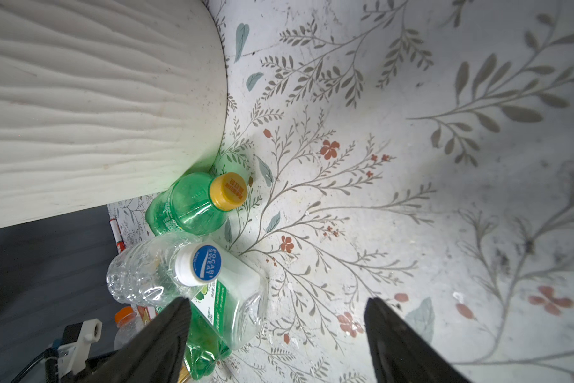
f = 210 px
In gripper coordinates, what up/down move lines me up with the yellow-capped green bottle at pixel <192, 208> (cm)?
Move the gripper 2.1 centimetres down.
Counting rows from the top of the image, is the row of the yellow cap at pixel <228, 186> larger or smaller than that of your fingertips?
The row number is smaller for the yellow cap at pixel <228, 186>.
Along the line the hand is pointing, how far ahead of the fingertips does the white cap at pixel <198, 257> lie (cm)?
About 6.1 centimetres.
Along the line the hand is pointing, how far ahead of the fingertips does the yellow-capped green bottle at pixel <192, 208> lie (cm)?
About 11.3 centimetres.
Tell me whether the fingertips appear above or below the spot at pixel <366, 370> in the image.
In the image, the fingertips are above the spot at pixel <366, 370>.
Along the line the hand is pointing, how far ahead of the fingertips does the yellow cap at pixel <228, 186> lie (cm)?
About 10.3 centimetres.
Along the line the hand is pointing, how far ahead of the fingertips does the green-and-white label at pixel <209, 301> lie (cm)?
About 9.0 centimetres.
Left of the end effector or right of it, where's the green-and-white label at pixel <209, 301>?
Left for the green-and-white label at pixel <209, 301>.
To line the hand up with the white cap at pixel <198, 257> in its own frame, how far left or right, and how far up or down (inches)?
In the gripper frame, pointing the fingers straight at the white cap at pixel <198, 257> calls for a shift of 2.3 inches to the left and 1.2 inches down.
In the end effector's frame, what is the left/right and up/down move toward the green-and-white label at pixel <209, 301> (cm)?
It's 7.0 centimetres to the left and 11.3 centimetres down.
